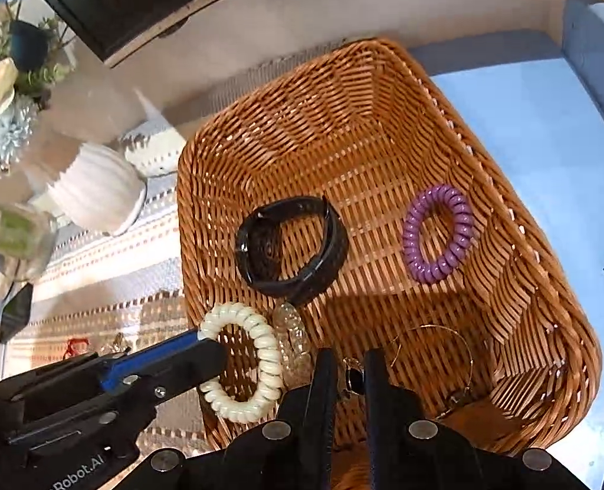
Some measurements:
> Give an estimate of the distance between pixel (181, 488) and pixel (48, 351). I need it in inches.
19.2 inches
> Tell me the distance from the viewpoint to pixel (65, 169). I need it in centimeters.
31.5 centimeters
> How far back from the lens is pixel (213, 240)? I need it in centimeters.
24.9 centimeters
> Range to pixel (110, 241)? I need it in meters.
0.412 meters
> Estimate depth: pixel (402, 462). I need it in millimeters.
67 millimeters
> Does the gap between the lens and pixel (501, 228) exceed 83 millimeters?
Yep
